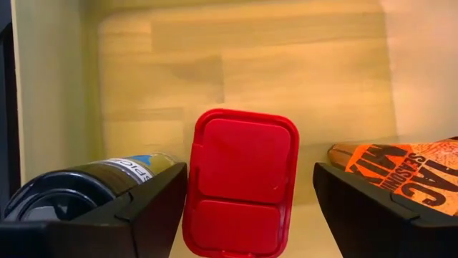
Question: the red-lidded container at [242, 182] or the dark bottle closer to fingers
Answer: red-lidded container

